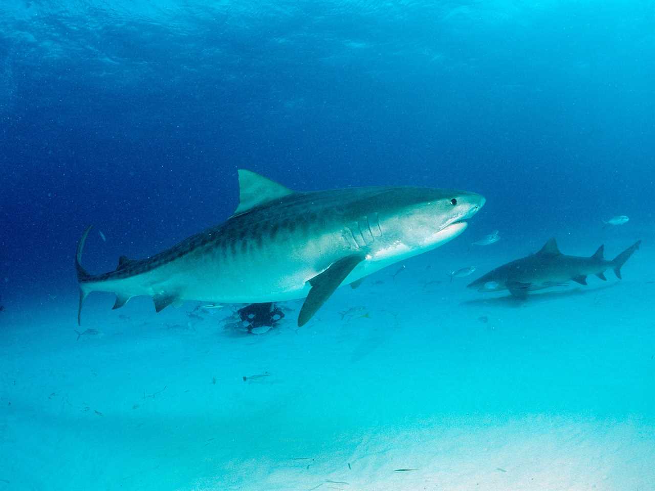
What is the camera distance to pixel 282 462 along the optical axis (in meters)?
3.66

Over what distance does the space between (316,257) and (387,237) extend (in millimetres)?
682

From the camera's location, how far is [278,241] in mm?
3662

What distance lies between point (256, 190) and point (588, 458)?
388 cm

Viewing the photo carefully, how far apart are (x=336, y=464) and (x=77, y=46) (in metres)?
30.7

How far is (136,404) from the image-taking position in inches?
220

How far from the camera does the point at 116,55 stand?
27047mm

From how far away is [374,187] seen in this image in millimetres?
3996

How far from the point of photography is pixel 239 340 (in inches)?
334

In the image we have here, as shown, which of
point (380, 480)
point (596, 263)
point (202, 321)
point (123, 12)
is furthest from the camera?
point (123, 12)

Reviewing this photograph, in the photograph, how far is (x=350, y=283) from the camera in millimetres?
4258

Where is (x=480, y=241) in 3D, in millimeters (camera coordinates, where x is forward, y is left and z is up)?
(12289, -4842, 138)

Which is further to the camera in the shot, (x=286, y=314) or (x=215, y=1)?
(x=215, y=1)

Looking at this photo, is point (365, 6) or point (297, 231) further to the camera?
point (365, 6)

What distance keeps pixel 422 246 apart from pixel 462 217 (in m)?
0.44

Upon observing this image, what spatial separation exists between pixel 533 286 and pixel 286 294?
7.67 metres

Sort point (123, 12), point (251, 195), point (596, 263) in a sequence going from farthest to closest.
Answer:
point (123, 12) → point (596, 263) → point (251, 195)

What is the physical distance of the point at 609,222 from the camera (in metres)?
14.1

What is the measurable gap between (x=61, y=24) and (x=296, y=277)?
90.4ft

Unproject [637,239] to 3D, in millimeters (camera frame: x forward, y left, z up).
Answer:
(22125, -17711, 365)

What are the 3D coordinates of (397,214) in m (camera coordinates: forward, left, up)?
(3.47, -0.63, 0.28)

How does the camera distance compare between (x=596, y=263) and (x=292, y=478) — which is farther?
(x=596, y=263)

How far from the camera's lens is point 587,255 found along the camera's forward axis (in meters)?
19.0
